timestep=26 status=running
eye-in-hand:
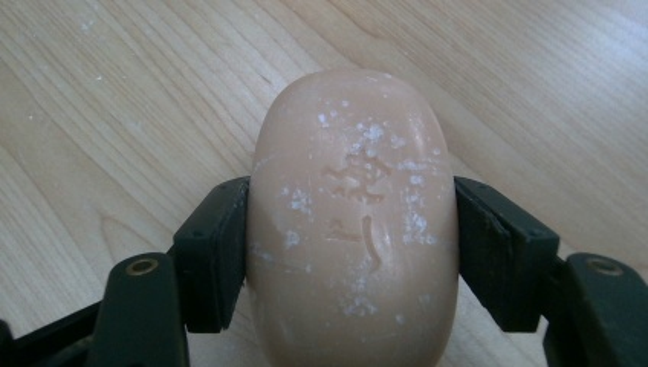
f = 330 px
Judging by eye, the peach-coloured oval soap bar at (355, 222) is 75 mm from the camera.
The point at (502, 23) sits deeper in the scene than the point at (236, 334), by 33 mm.
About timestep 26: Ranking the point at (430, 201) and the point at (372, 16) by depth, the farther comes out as the point at (372, 16).
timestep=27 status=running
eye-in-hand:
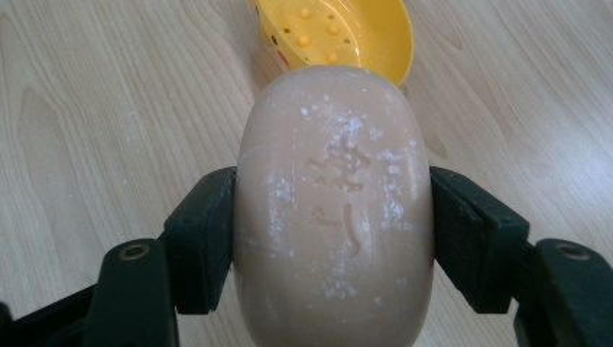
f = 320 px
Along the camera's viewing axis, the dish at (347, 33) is 203 mm out.
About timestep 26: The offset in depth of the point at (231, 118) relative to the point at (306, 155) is 51 mm.
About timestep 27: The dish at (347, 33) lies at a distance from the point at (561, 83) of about 178 mm.
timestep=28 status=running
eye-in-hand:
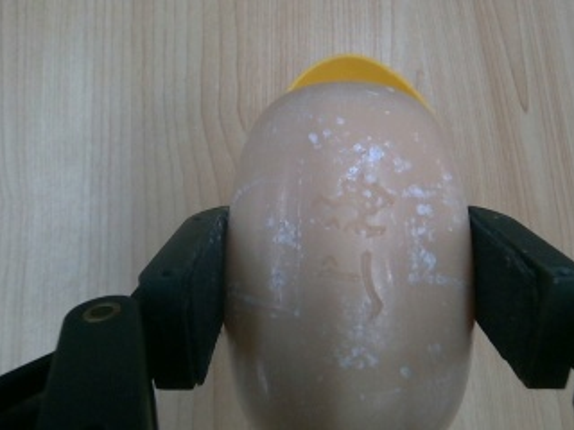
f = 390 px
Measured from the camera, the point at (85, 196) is 195 mm away.
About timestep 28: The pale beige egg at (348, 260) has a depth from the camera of 73 mm.
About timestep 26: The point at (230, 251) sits 74 mm from the camera.
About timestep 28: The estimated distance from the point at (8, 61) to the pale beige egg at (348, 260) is 222 mm.
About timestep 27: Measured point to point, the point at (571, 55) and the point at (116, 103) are 342 mm apart.
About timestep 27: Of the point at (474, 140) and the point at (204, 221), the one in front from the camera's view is the point at (204, 221).
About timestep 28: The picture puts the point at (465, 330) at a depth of 79 mm.
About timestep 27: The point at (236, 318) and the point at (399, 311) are 121 mm apart.
